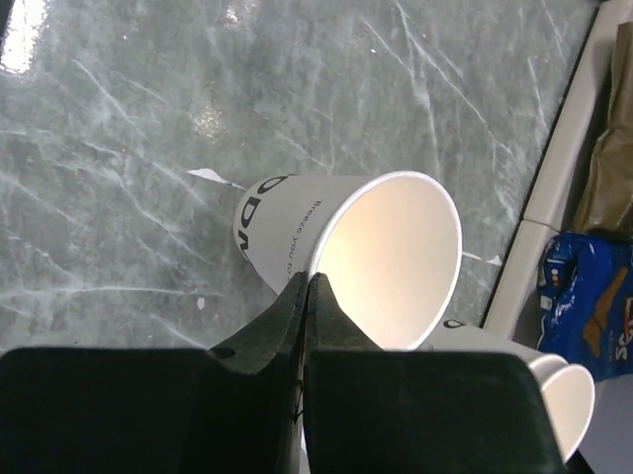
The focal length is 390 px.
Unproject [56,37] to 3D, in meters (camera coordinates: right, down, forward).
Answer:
(-0.140, -0.104, 0.203)

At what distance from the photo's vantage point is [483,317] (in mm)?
408

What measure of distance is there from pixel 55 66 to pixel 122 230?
0.310 ft

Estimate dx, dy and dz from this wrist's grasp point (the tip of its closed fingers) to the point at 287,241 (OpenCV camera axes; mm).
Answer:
(-11, -16, 20)

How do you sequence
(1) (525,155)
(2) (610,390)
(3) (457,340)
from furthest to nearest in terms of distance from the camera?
(2) (610,390), (1) (525,155), (3) (457,340)

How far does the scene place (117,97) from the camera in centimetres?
22.0

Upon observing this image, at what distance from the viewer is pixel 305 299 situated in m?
0.12

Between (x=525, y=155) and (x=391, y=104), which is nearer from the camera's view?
(x=391, y=104)

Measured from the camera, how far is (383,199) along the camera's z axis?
0.18 metres

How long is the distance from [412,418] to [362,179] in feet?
0.44

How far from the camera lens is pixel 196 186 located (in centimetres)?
25.0

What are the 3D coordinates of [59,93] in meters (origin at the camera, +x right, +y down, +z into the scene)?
(-0.143, -0.077, 0.208)

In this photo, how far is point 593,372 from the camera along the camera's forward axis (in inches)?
16.46

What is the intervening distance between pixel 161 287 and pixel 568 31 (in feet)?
1.43

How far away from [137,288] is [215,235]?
5.9 cm

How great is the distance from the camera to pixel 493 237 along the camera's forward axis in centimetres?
39.0

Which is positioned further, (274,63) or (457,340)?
(457,340)

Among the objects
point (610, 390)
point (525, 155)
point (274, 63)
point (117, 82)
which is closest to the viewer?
point (117, 82)

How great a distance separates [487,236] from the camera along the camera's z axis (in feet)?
1.26

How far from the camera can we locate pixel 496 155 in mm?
368

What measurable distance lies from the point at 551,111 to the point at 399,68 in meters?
0.19

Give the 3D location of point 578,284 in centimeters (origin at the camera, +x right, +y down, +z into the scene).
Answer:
(23.6, 4.6, 35.7)

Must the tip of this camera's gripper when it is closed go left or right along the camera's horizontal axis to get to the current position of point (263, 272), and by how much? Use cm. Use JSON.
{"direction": "left", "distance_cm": 2.5}

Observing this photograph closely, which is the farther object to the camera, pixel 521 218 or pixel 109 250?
pixel 521 218

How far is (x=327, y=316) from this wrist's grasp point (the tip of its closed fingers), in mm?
50

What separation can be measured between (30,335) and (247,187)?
0.16 m

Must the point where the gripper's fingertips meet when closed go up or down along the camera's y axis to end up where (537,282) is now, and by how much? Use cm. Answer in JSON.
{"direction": "down", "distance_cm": 3.0}
